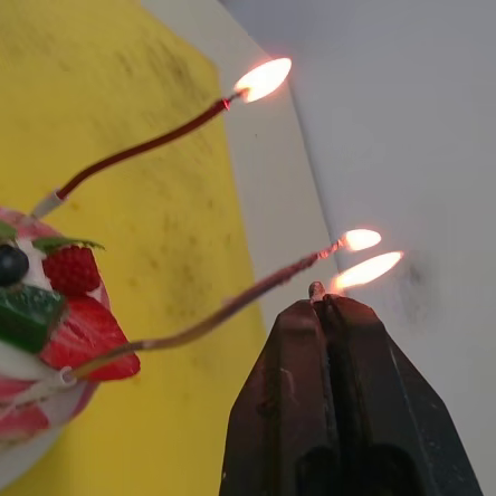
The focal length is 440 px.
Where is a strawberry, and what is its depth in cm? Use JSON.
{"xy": [68, 267], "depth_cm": 14.8}
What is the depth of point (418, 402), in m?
0.066
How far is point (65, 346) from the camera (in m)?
0.141
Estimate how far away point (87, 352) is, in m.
0.145
